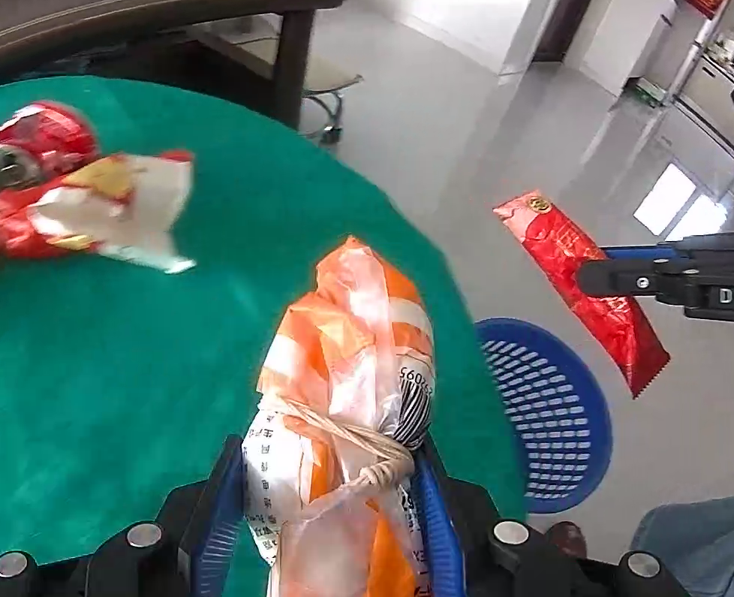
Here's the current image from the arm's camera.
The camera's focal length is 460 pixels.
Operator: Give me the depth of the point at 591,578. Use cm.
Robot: 6.6
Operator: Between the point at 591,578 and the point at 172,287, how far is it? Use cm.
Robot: 22.0
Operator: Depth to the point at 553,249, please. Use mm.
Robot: 240
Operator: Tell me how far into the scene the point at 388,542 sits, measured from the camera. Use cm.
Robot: 9.0
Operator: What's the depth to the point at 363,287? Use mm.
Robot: 123
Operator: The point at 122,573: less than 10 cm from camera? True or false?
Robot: True.
